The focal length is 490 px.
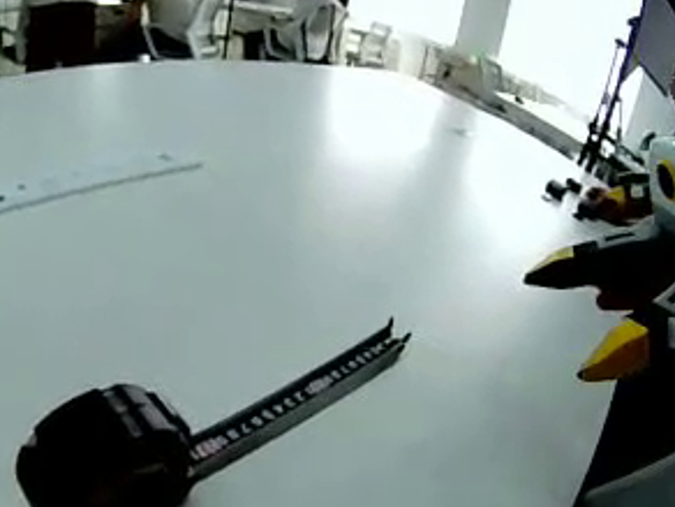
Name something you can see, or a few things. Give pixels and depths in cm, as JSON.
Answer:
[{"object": "case", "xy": [105, 466], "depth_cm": 17.1}]

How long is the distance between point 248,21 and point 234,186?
4.554 metres

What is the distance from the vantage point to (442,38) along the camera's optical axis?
5.441m

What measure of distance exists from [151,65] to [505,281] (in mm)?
945

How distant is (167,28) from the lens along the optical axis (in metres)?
3.442

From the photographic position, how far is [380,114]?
117.5 centimetres

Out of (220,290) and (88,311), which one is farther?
(220,290)

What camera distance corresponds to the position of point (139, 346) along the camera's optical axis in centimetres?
33.0

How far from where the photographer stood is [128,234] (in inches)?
17.47

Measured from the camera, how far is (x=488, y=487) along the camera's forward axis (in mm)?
327

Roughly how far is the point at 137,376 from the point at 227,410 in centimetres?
6.7

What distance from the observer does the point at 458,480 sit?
0.322 metres

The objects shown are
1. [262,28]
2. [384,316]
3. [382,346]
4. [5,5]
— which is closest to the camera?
[382,346]

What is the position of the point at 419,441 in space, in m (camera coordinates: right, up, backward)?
(0.067, -0.132, -0.342)

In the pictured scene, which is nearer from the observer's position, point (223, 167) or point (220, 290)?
point (220, 290)

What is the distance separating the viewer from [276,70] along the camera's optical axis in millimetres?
1330

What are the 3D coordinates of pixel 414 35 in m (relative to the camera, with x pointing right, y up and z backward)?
(1.104, 2.605, -5.576)

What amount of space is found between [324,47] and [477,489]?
14.069 ft
